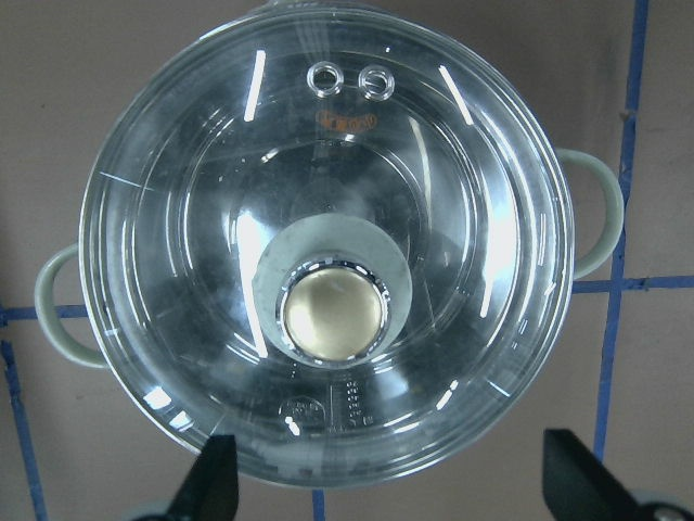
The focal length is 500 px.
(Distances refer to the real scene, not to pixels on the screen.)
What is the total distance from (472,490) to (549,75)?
346mm

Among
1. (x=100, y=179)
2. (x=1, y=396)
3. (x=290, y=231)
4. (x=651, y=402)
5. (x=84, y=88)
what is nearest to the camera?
(x=290, y=231)

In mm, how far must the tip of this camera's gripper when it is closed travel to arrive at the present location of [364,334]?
46

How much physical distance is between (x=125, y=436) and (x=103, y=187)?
26.2 centimetres

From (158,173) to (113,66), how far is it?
14.5cm

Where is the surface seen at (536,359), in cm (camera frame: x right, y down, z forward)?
(9.8, 5.2, 26.4)

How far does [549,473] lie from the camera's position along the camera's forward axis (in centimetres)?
14.1

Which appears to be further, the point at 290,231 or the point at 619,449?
the point at 619,449

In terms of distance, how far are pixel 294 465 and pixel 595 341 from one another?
10.88 inches

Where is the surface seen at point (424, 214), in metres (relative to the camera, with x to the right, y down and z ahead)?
(0.047, -0.029, 0.313)

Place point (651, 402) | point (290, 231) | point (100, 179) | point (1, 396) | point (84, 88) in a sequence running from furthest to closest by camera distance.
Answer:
point (651, 402) → point (1, 396) → point (84, 88) → point (100, 179) → point (290, 231)

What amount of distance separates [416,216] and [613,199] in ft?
0.358

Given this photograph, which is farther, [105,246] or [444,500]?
[444,500]

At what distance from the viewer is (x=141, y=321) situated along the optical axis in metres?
0.264

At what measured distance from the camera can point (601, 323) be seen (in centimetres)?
41.1

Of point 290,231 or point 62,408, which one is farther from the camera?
point 62,408

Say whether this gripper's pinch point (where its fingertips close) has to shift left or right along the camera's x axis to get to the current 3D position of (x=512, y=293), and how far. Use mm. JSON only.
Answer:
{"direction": "right", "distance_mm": 77}

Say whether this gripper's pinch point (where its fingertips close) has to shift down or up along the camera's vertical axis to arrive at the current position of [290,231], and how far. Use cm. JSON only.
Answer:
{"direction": "up", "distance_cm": 7.0}

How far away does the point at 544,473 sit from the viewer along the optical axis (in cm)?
14.6

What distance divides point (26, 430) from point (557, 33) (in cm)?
51.2

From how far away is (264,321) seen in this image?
0.210 metres

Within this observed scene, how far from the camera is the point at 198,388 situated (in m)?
0.277

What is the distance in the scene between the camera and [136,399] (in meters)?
0.259

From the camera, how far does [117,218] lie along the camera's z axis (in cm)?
24.8

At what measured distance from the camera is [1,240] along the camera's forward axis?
37.4cm

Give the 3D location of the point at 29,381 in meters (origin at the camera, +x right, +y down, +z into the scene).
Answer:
(-0.255, 0.097, 0.402)

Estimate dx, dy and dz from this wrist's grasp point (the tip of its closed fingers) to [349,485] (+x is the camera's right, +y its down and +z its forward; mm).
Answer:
(-12, 61, 106)
